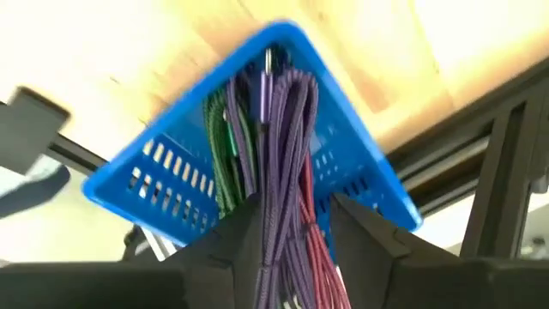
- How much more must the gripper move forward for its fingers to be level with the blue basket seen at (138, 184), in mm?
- 36 mm
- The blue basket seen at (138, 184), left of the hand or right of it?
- left
